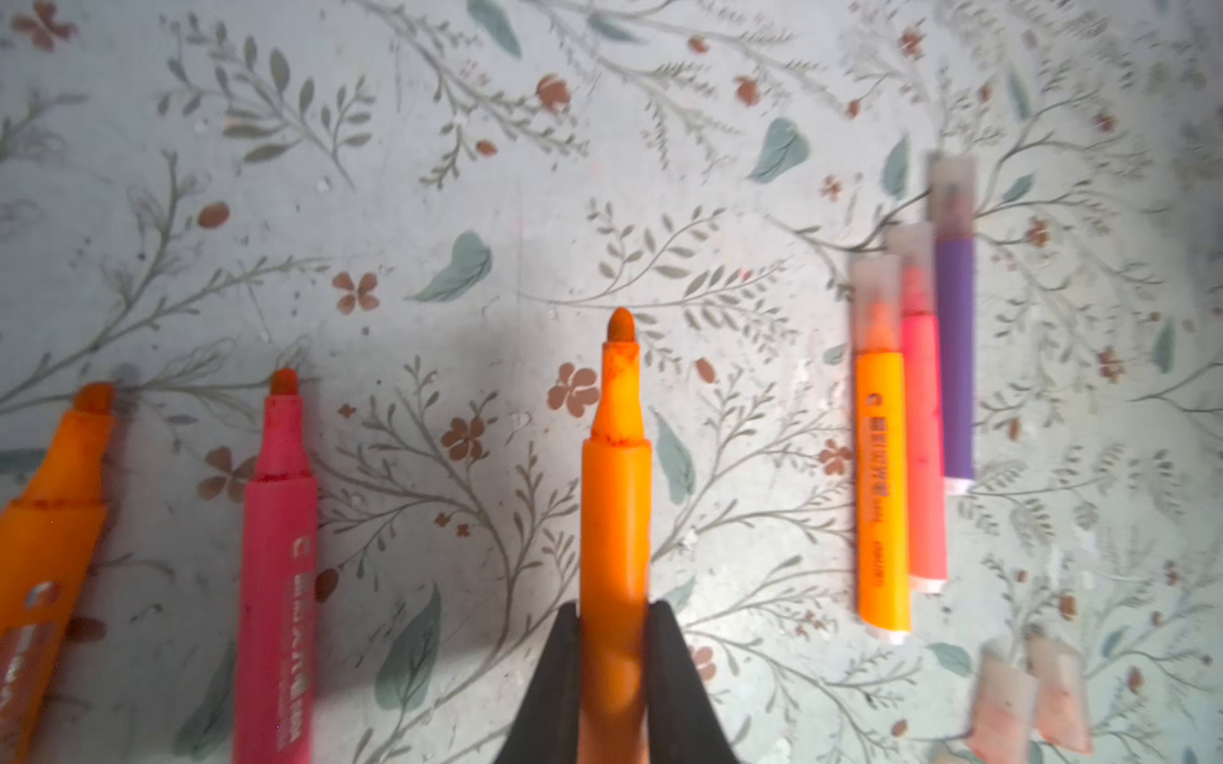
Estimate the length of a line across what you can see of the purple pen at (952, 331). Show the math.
True size ≈ 13.4 cm
Edges: (952, 495), (953, 156)
Apparent size = √((953 - 952)² + (495 - 156)²) = 339 px
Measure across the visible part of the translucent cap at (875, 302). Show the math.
True size ≈ 3.5 cm
Edges: (875, 257), (875, 352)
Apparent size = 352 - 257 = 95 px
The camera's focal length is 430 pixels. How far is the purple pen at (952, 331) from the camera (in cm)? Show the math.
Distance = focal length · true size / apparent size = 430 · 13.4 / 339 = 17.0 cm
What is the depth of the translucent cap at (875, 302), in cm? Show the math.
Distance = focal length · true size / apparent size = 430 · 3.5 / 95 = 15.8 cm
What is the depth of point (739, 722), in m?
0.145
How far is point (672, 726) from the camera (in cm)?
6.2
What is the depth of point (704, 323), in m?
0.153
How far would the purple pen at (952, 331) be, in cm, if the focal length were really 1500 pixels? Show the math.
Distance = focal length · true size / apparent size = 1500 · 13.4 / 339 = 59.3 cm
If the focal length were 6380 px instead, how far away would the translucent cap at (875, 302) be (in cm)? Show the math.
Distance = focal length · true size / apparent size = 6380 · 3.5 / 95 = 235.1 cm
